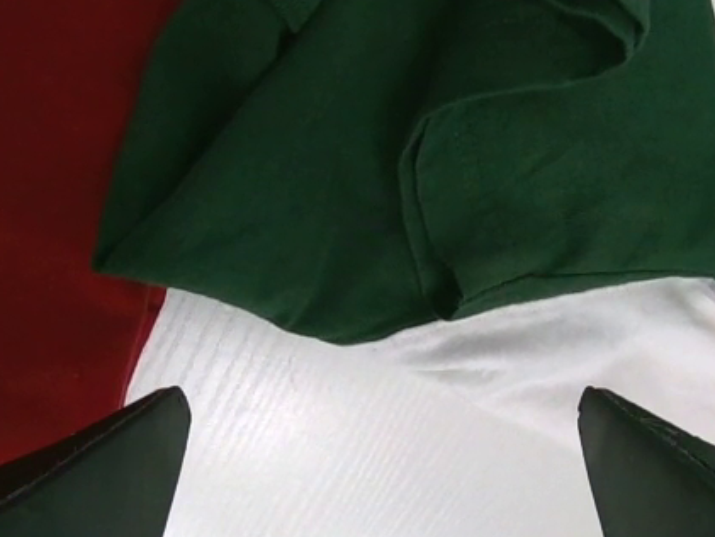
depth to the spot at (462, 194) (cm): 20.6
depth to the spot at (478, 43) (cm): 18.1
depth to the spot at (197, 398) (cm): 20.6
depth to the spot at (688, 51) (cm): 21.3
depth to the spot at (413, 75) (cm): 19.3
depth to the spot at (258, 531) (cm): 22.8
